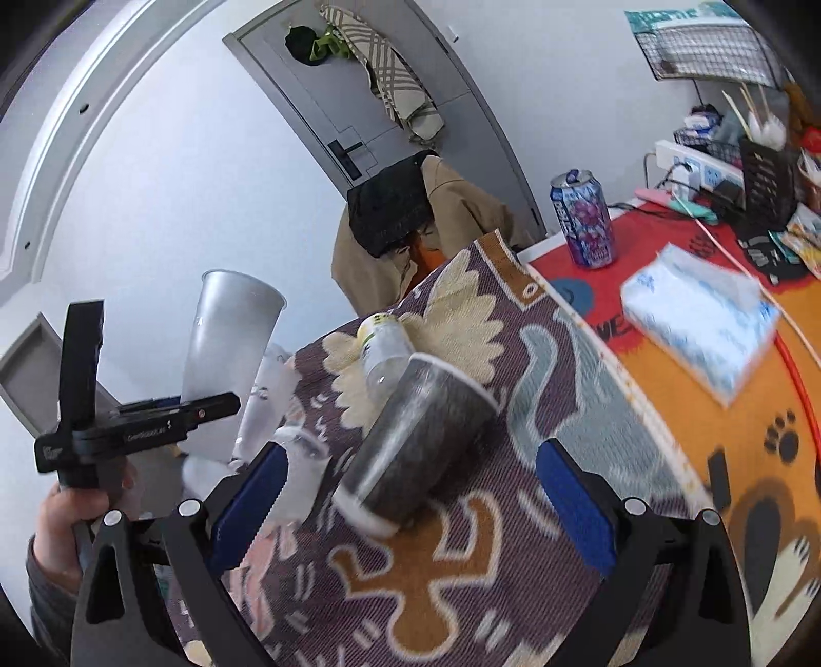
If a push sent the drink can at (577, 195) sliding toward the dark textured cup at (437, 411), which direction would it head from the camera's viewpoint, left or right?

left

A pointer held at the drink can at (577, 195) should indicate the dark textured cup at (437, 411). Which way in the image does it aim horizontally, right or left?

left

